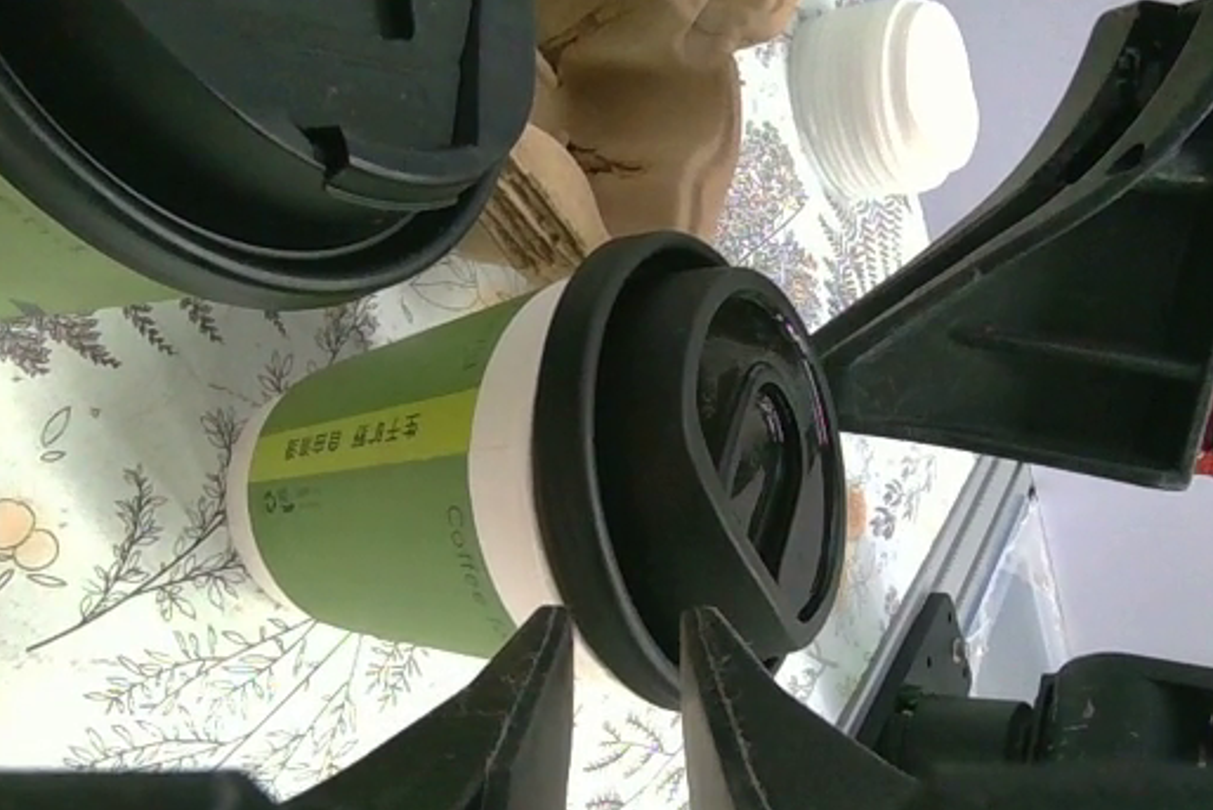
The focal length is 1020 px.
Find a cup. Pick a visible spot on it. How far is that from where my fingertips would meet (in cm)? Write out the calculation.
Where the fingertips would meet: pixel (630, 614), depth ≈ 14.9 cm
Cup: pixel (574, 456), depth ≈ 15.3 cm
Forward = object depth - fingertip depth = 15.3 - 14.9 = 0.4 cm
Right of the fingertips ≈ -0.8 cm
Down from the fingertips ≈ -2.3 cm
Straight-line distance = √(forward² + right² + down²) = √(0.4² + (-0.8)² + (-2.3)²) = 2.5 cm
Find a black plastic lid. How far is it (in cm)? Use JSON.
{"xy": [692, 487], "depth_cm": 15.5}
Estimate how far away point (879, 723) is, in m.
0.500
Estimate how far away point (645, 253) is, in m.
0.175
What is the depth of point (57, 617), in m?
0.205
